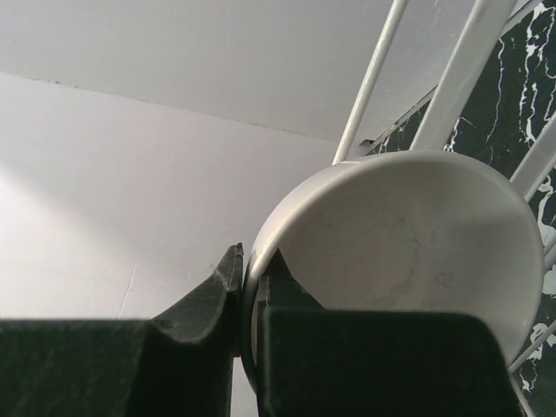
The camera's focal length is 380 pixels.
The spot at (349, 40) appears at a camera distance of 40 cm.
The spot at (435, 265) sits 16 cm from the camera.
Of the white bowl near (410, 252) and the spot at (301, 204), the more remote from the camera is the white bowl near (410, 252).
The spot at (157, 182) lies at roughly 61 cm from the camera.
Measured from the camera, the spot at (108, 173) is 60 cm away.
